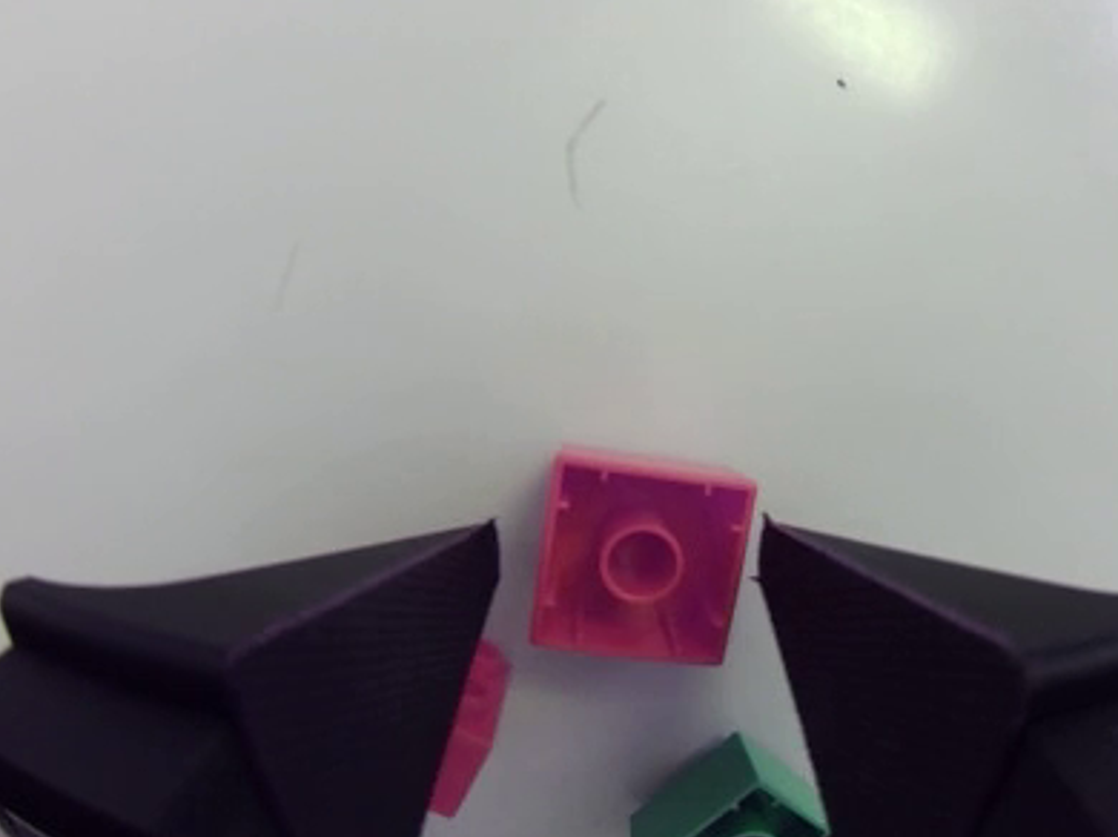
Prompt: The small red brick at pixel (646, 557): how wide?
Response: ~0.033 m

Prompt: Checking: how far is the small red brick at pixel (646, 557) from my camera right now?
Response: ~0.101 m

